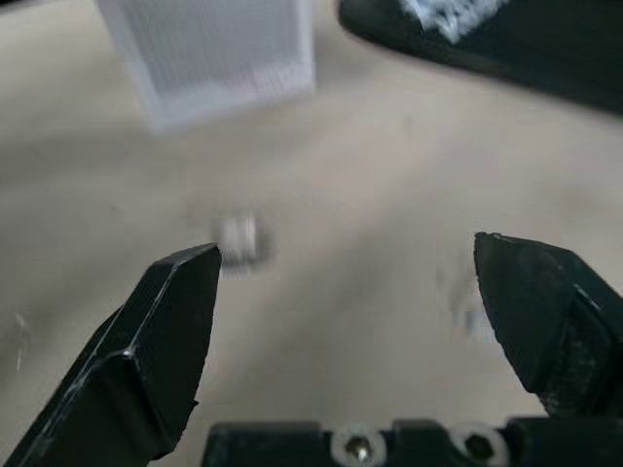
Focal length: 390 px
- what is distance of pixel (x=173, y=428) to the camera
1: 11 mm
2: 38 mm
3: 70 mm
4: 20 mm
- 3
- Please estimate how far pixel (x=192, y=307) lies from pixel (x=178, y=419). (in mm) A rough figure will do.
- 22 mm.
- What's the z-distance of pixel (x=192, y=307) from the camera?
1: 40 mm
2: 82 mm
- 2
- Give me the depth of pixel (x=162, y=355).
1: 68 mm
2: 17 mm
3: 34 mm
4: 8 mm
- 1
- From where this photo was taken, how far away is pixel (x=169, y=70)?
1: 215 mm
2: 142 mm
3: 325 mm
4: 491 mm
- 3
